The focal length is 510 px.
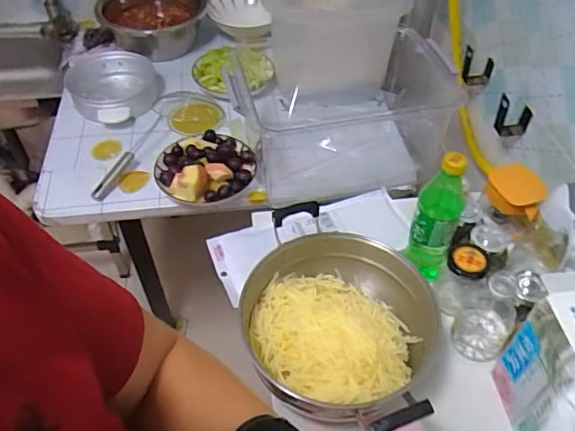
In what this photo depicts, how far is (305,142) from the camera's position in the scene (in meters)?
1.004

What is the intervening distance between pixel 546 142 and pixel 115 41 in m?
0.960

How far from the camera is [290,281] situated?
75.8cm

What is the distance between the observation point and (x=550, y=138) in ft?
2.784

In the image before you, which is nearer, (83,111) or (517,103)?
(517,103)

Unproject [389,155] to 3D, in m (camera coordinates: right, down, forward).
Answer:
(0.204, -0.118, 1.009)

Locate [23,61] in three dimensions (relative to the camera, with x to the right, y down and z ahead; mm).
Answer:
(-761, -442, 1460)

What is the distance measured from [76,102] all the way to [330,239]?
658 mm

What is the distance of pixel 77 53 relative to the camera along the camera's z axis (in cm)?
122.0

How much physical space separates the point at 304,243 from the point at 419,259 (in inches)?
7.31

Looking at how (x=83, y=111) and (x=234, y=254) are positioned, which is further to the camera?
(x=83, y=111)

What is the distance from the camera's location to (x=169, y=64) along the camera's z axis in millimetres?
1184

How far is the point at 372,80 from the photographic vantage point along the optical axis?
3.618 feet

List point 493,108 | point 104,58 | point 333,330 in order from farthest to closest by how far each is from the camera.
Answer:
1. point 104,58
2. point 493,108
3. point 333,330

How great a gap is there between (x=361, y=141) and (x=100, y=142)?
53.5 centimetres

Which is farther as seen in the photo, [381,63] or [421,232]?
[381,63]

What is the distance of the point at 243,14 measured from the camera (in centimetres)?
130.8

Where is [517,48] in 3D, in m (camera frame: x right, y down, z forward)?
(0.415, -0.301, 0.915)

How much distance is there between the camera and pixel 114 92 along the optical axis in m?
1.148

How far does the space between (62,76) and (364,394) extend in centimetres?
104.1

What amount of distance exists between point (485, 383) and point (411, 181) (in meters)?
0.398

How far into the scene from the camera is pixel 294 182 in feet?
3.099

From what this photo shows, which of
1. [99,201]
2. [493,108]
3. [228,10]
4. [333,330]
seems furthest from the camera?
[228,10]
